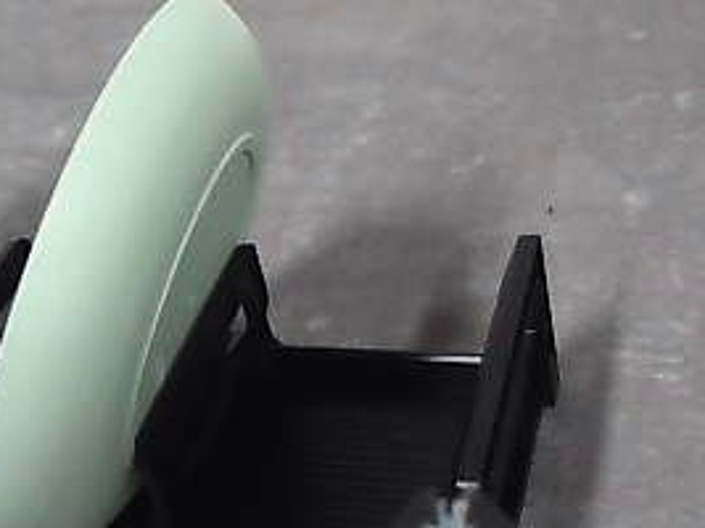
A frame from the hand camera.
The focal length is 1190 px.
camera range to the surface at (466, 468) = 0.348 m
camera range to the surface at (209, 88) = 0.351 m
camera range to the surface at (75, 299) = 0.313 m
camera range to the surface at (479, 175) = 0.592 m
